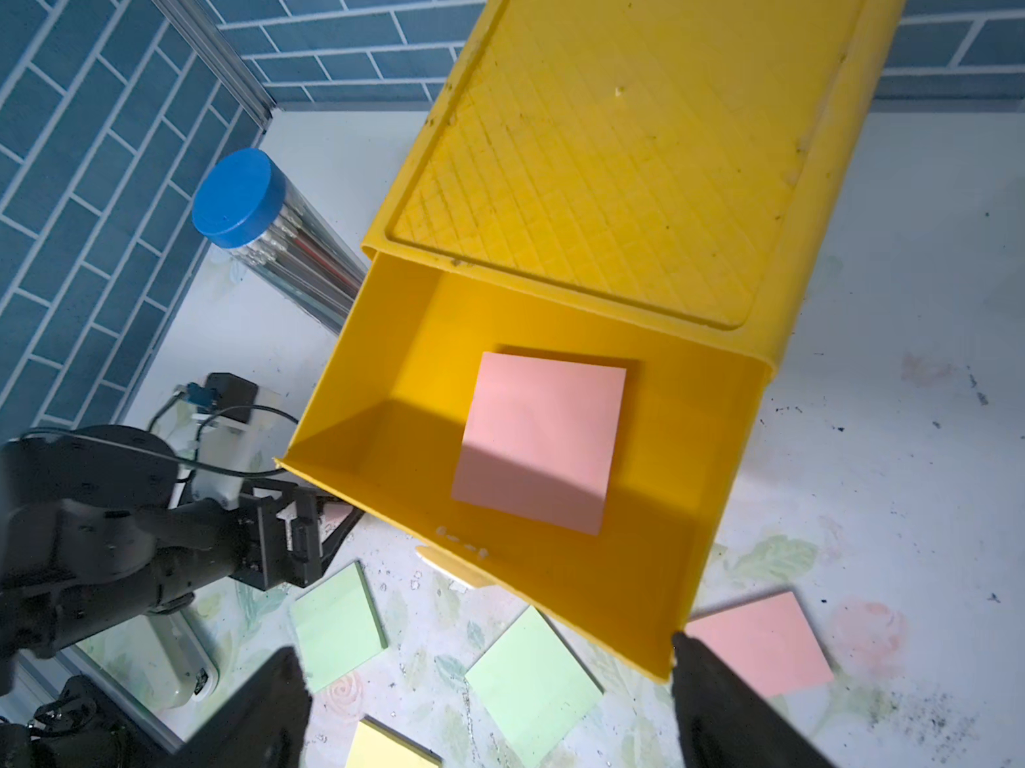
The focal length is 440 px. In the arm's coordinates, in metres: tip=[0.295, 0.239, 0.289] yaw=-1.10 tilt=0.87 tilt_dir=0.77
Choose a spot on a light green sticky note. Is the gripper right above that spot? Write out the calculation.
Light green sticky note: pixel (533, 687)
Spot straight below the gripper: (600, 608)
Error right in the picture ≈ -0.055 m
Error up in the picture ≈ -0.054 m
Picture right, in the arm's axes = (cos(yaw), sin(yaw)) = (cos(-1.10), sin(-1.10)) = (0.454, -0.891)
Picture up, in the arm's axes = (-sin(yaw), cos(yaw)) = (0.891, 0.454)
Move = error right × picture right + error up × picture up = -0.055 × (0.454, -0.891) + (-0.054) × (0.891, 0.454) = (-0.073, 0.024) m
Target = tip + move = (0.295, 0.239) + (-0.073, 0.024) = (0.222, 0.263) m
Distance to move = √((-0.073)² + 0.024²) = 0.077 m
Lined up (within 0.02 m)? 0.077 ≥ 0.02, so no
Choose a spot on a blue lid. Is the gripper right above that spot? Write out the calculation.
Blue lid: pixel (241, 195)
Spot straight below the gripper: (600, 608)
Error right in the picture ≈ -0.199 m
Error up in the picture ≈ 0.240 m
Picture right, in the arm's axes = (cos(yaw), sin(yaw)) = (cos(-1.10), sin(-1.10)) = (0.454, -0.891)
Picture up, in the arm's axes = (-sin(yaw), cos(yaw)) = (0.891, 0.454)
Move = error right × picture right + error up × picture up = -0.199 × (0.454, -0.891) + 0.240 × (0.891, 0.454) = (0.123, 0.286) m
Target = tip + move = (0.295, 0.239) + (0.123, 0.286) = (0.418, 0.525) m
Distance to move = √(0.123² + 0.286²) = 0.311 m
Lined up (within 0.02 m)? 0.311 ≥ 0.02, so no
